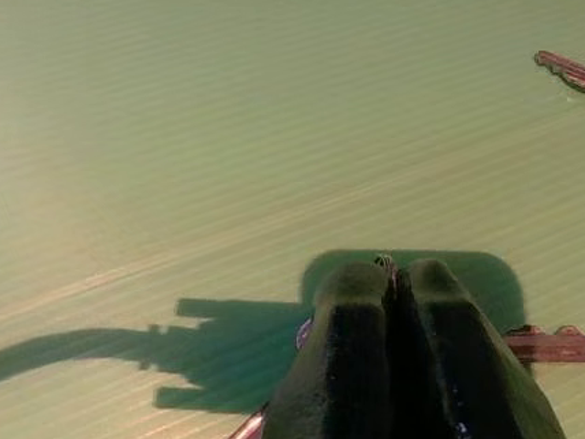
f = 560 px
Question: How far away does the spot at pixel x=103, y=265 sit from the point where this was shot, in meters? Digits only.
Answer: 0.119

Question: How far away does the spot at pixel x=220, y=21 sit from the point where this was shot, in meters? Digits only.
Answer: 0.153

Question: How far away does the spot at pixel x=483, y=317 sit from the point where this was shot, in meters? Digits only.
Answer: 0.081

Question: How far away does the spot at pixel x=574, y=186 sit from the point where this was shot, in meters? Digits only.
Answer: 0.125

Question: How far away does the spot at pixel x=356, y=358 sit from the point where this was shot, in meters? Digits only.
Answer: 0.067

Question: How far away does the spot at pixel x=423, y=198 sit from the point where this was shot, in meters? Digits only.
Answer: 0.124

